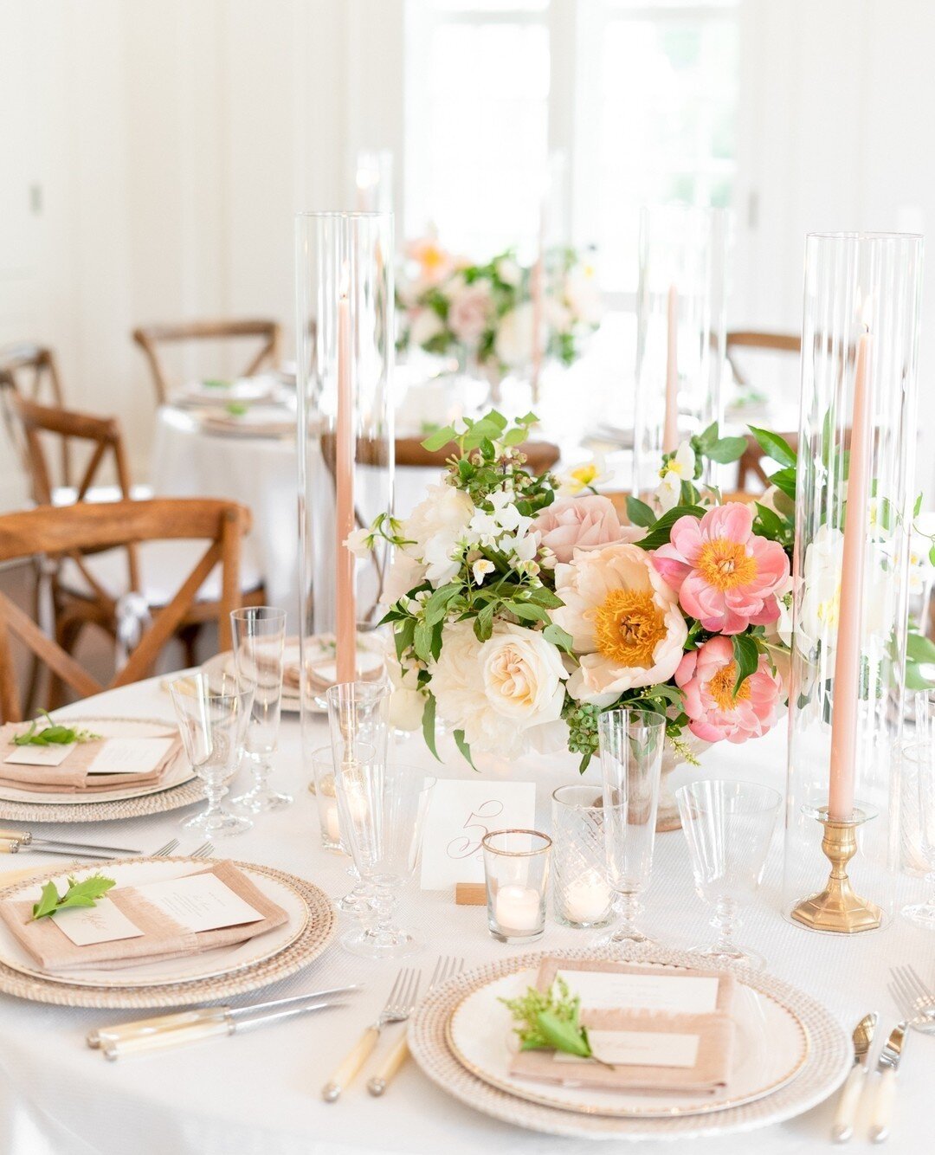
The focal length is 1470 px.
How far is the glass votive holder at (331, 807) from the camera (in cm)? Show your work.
Opposite edges: (359, 742), (330, 850)
Physical size ≈ 10.2 cm
Apparent size = √((359 - 330)² + (850 - 742)²) = 112 px
Distance from the camera = focal length · physical size / apparent size = 1470 · 10.2 / 112 = 133.9 cm
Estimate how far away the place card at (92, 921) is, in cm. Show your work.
Opposite edges: (51, 917), (144, 936)
Physical size ≈ 7.3 cm
Apparent size = √((144 - 51)² + (936 - 917)²) = 95 px
Distance from the camera = focal length · physical size / apparent size = 1470 · 7.3 / 95 = 113.0 cm
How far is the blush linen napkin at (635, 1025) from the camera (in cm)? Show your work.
Opposite edges: (519, 1035), (730, 1055)
Physical size ≈ 13.5 cm
Apparent size = √((730 - 519)² + (1055 - 1035)²) = 212 px
Distance from the camera = focal length · physical size / apparent size = 1470 · 13.5 / 212 = 93.6 cm
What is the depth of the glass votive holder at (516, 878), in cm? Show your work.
Opposite edges: (516, 828), (516, 941)
Physical size ≈ 9.0 cm
Apparent size = 941 - 828 = 113 px
Distance from the camera = focal length · physical size / apparent size = 1470 · 9.0 / 113 = 117.1 cm
